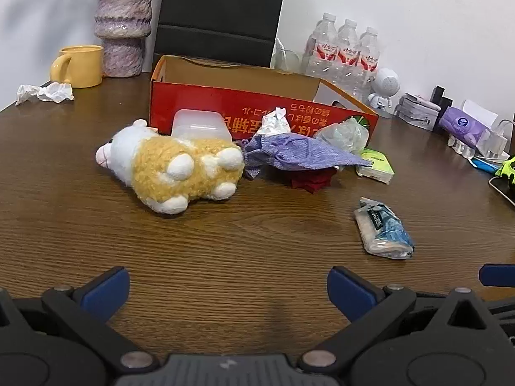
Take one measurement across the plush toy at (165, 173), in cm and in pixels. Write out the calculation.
Real size ≈ 6.1 cm
Endpoints: (156, 212), (175, 138)
Size in the image = √((175 − 156)² + (212 − 138)²) = 76 px
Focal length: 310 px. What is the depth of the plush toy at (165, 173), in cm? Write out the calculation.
Distance = focal length × real size / size in the image = 310 × 6.1 / 76 = 24.9 cm
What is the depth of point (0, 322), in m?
0.07
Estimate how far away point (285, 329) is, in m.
0.19
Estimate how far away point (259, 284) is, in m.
0.22
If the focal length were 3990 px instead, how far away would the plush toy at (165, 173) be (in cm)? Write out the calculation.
Distance = focal length × real size / size in the image = 3990 × 6.1 / 76 = 320.2 cm
